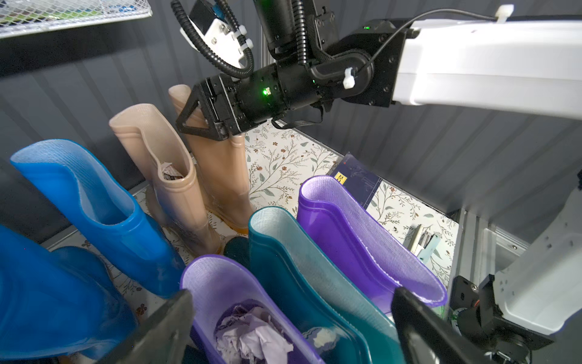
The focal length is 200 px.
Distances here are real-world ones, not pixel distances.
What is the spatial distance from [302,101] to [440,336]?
21.6 cm

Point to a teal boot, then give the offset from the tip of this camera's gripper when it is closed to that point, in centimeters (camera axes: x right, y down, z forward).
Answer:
[299,252], offset (0.8, 1.0, 8.8)

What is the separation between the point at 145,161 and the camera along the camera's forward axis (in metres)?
0.298

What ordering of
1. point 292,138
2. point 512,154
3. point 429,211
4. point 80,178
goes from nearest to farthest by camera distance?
point 80,178
point 512,154
point 429,211
point 292,138

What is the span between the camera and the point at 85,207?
18.8cm

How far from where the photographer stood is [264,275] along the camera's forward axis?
21.1cm

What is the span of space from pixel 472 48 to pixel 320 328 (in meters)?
0.235

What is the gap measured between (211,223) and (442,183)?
635 mm

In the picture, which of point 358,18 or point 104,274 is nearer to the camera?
point 104,274

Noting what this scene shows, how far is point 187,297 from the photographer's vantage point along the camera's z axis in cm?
9.1

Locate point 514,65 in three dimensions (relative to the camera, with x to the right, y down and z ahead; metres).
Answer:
(0.157, -0.076, 0.143)

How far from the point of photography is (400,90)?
178 millimetres

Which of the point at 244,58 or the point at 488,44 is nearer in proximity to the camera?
the point at 488,44

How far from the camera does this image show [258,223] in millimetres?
187

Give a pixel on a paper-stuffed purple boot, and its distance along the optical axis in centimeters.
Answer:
(215, 284), 19.5 centimeters

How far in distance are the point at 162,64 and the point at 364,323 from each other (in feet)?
1.907

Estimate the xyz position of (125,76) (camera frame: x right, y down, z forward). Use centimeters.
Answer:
(-33.9, -20.3, 41.7)

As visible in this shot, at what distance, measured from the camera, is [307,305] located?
169mm

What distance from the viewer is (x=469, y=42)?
0.147 metres
